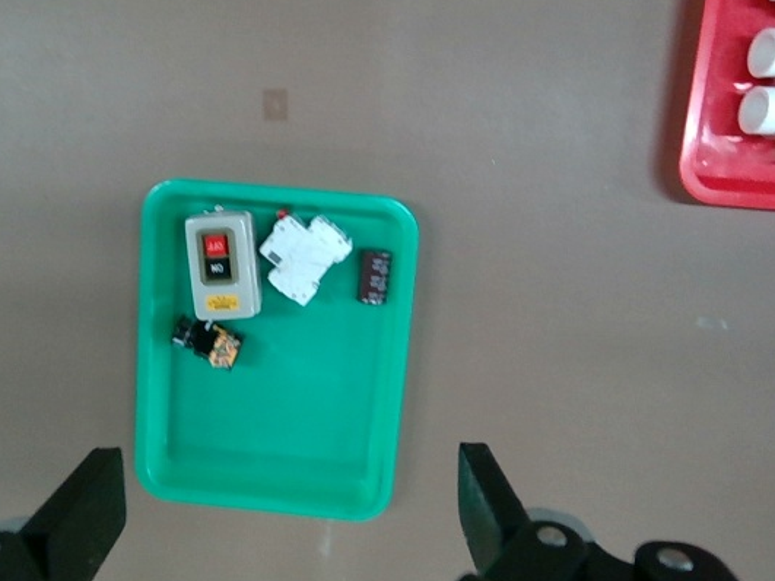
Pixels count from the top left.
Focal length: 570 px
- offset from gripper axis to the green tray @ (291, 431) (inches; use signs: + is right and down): (-1.2, 6.8)
